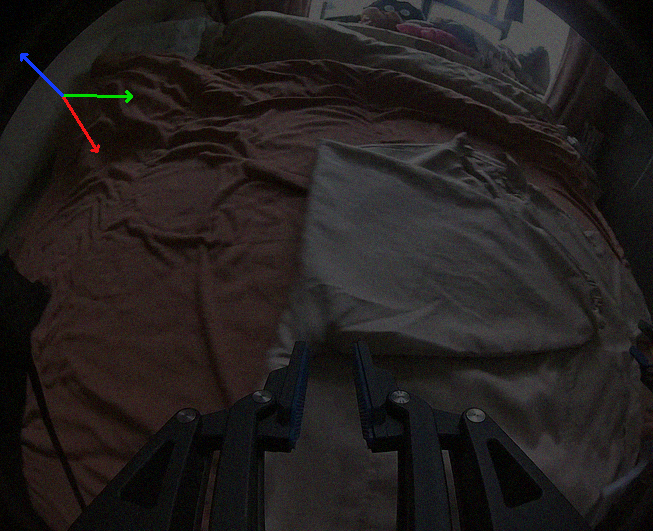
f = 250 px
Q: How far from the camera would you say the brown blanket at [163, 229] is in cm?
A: Approx. 24.1 cm
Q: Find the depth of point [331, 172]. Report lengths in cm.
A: Approx. 28.8 cm
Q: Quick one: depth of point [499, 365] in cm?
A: Approx. 18.3 cm
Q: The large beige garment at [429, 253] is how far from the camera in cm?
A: Approx. 24.0 cm
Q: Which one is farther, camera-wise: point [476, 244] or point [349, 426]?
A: Point [476, 244]
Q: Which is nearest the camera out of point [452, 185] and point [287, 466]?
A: Point [287, 466]
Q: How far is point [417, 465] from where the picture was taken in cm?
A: Approx. 4.6 cm
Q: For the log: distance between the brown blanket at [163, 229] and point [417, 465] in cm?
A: Approx. 30.9 cm
